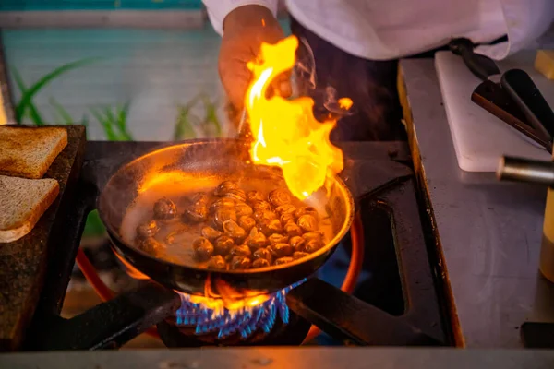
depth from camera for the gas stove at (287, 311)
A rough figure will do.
about 100 cm
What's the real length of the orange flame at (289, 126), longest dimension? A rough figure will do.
about 19 cm
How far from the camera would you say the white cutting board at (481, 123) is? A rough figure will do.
about 114 cm
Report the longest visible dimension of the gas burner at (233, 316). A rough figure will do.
about 12 cm
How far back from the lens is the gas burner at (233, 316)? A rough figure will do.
about 98 cm
